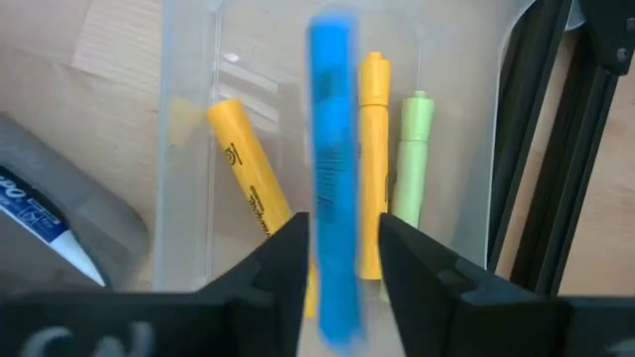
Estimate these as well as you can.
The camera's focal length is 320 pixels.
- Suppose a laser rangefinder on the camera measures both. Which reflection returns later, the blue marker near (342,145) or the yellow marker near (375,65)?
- The yellow marker
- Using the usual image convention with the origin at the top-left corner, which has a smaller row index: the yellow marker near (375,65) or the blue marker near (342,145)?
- The yellow marker
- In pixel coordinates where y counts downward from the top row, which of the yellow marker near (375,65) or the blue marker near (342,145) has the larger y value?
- The blue marker
